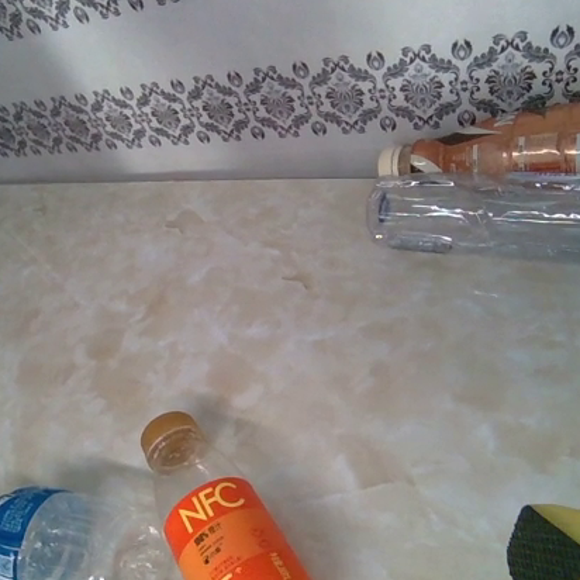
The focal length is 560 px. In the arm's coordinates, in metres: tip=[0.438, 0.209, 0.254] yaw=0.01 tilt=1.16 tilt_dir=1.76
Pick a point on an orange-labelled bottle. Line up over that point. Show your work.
Orange-labelled bottle: pixel (225, 544)
Where the gripper would land: below the image
Offset right in the image ≈ -0.080 m
Offset up in the image ≈ 0.058 m
Image right, in the arm's axes = (cos(yaw), sin(yaw)) = (cos(0.01), sin(0.01)) = (1.000, 0.010)
Image up, in the arm's axes = (-sin(yaw), cos(yaw)) = (-0.010, 1.000)
Move = offset right × image right + offset up × image up = -0.080 × (1.000, 0.010) + 0.058 × (-0.010, 1.000) = (-0.081, 0.057) m
New position = tip + move = (0.438, 0.209) + (-0.081, 0.057) = (0.357, 0.266) m
Length of the move = √((-0.081)² + 0.057²) = 0.099 m
Lined up before the move (within 0.02 m)? 0.099 ≥ 0.02, so no
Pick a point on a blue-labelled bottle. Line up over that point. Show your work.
Blue-labelled bottle: pixel (49, 544)
Where the gripper would land: below the image
Offset right in the image ≈ -0.198 m
Offset up in the image ≈ 0.073 m
Image right, in the arm's axes = (cos(yaw), sin(yaw)) = (cos(0.01), sin(0.01)) = (1.000, 0.010)
Image up, in the arm's axes = (-sin(yaw), cos(yaw)) = (-0.010, 1.000)
Move = offset right × image right + offset up × image up = -0.198 × (1.000, 0.010) + 0.073 × (-0.010, 1.000) = (-0.199, 0.071) m
New position = tip + move = (0.438, 0.209) + (-0.199, 0.071) = (0.239, 0.280) m
Length of the move = √((-0.199)² + 0.071²) = 0.211 m
Lined up before the move (within 0.02 m)? 0.211 ≥ 0.02, so no
